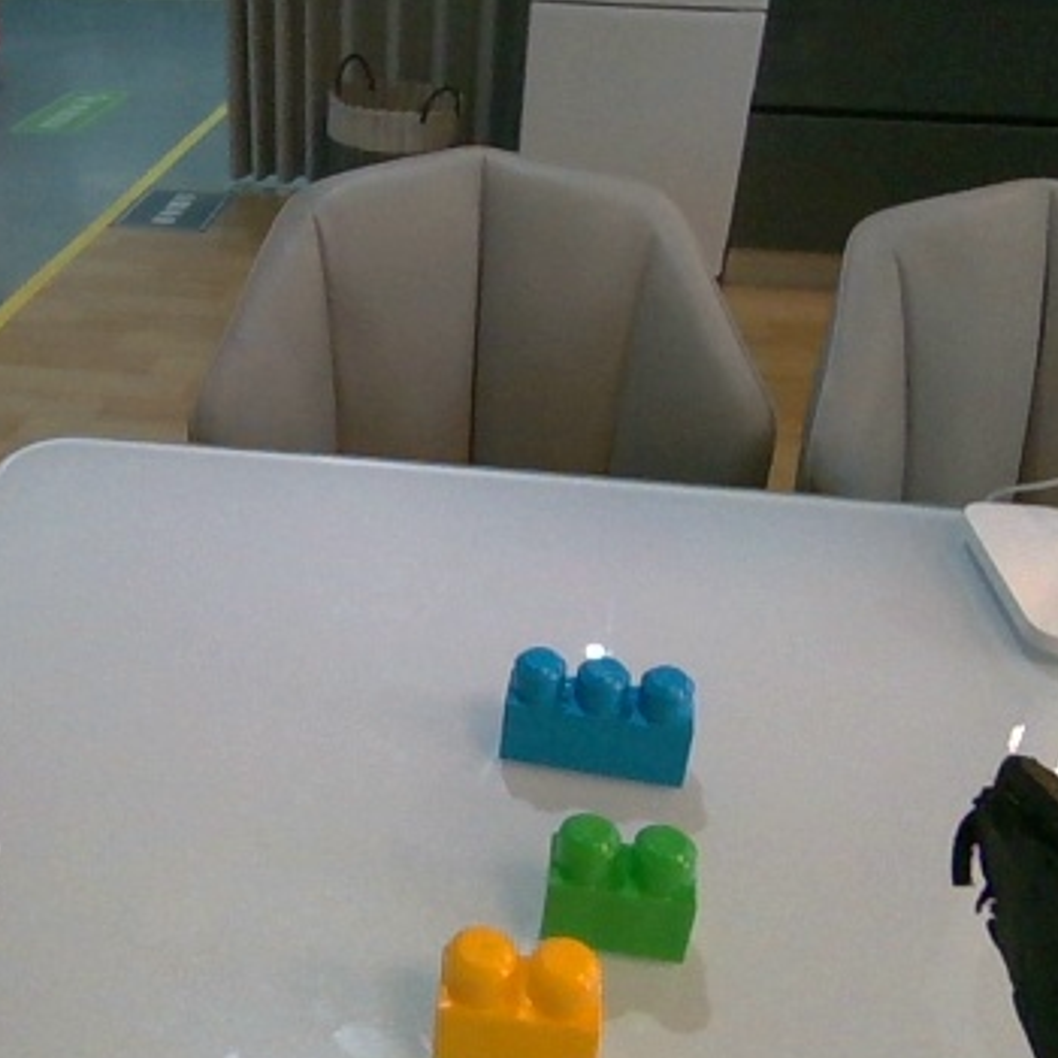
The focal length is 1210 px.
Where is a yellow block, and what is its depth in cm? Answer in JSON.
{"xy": [518, 1008], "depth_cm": 45.1}
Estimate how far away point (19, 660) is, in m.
0.713
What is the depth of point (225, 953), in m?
0.527
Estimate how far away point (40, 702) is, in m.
0.677
